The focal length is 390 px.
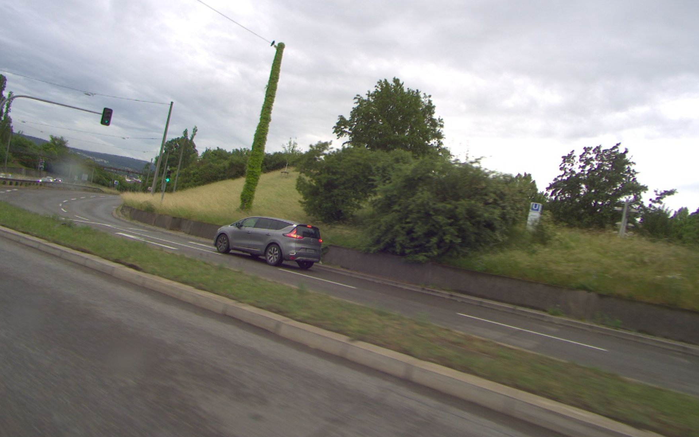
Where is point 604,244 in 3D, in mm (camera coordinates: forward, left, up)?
(14864, -9818, -953)

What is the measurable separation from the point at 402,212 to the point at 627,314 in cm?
747

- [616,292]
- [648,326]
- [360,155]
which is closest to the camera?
[648,326]

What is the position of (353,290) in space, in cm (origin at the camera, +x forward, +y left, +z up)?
(1045, -12, -186)

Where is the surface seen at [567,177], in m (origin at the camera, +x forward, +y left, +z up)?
(41.96, -23.58, 4.28)

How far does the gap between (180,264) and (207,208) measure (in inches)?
681

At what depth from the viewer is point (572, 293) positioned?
37.8 ft

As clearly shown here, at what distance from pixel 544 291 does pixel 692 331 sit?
3.54m

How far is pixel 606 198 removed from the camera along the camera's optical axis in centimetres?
4030

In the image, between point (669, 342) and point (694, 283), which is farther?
point (694, 283)

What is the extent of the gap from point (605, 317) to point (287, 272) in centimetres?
935

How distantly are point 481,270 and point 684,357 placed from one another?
5.74m

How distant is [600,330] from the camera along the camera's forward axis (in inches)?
409

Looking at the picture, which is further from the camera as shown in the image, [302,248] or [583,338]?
[302,248]

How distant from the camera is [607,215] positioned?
37.3 metres

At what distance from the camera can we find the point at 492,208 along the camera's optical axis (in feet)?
50.2

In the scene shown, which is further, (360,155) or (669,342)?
(360,155)

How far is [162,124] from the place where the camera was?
42.7 meters

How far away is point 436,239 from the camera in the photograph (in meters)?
13.6

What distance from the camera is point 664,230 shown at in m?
34.3

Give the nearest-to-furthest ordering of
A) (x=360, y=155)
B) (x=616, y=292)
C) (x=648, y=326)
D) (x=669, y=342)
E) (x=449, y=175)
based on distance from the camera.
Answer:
(x=669, y=342), (x=648, y=326), (x=616, y=292), (x=449, y=175), (x=360, y=155)

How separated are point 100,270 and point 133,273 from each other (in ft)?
3.18

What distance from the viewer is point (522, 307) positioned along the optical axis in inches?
482
